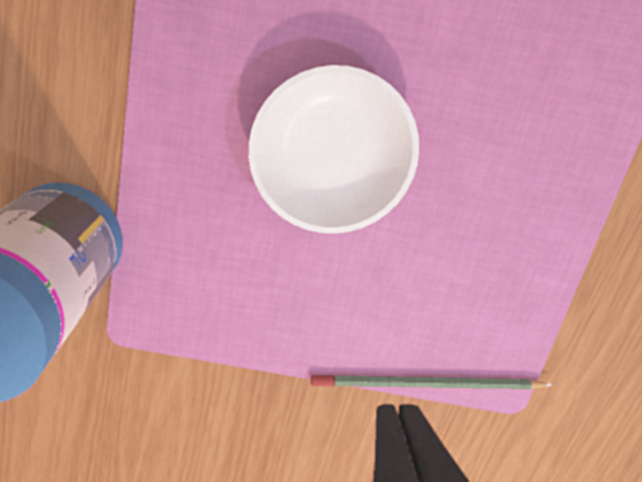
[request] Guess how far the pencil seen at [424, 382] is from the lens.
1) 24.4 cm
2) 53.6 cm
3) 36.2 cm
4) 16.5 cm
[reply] 3)
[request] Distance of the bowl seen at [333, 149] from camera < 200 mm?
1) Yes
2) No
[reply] 2)
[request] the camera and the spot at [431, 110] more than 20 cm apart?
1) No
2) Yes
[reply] 2)
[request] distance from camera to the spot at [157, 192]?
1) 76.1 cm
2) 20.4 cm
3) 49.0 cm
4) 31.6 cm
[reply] 4)
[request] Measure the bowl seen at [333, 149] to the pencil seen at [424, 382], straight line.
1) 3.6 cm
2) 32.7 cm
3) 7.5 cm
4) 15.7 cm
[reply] 4)
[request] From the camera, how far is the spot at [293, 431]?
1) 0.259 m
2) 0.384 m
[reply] 2)
